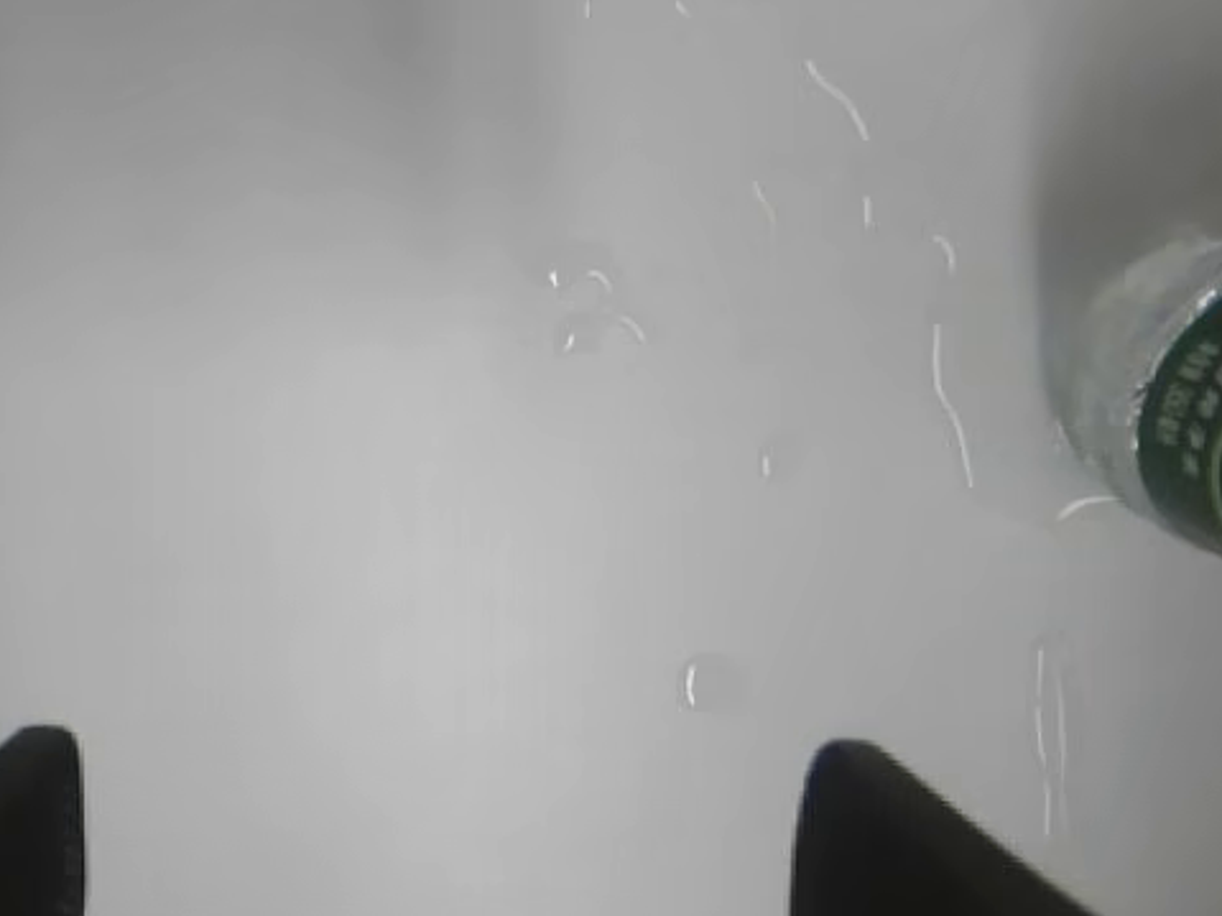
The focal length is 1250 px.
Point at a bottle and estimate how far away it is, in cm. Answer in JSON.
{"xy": [1154, 368], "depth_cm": 21.6}
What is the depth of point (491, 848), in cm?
27.7
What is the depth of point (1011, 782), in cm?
26.8
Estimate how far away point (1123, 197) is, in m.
0.23
